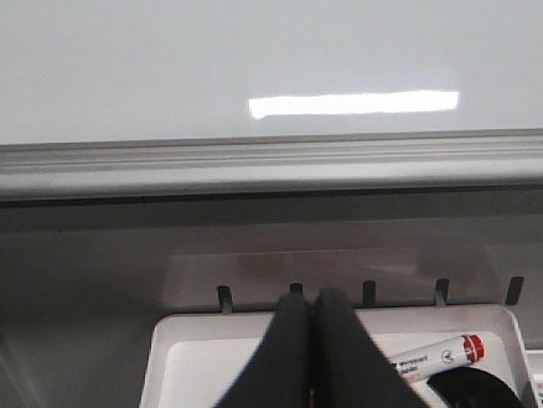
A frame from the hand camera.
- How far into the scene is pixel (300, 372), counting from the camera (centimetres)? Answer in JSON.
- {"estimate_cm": 8.5}
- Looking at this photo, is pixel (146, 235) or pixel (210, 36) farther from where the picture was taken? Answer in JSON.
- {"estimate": "pixel (146, 235)"}
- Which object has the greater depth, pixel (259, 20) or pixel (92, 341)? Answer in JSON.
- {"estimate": "pixel (92, 341)"}
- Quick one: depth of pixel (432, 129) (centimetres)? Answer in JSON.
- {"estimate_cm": 22.4}
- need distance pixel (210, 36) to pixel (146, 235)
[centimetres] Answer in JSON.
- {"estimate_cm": 11.8}
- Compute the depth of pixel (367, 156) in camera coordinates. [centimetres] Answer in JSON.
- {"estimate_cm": 22.7}
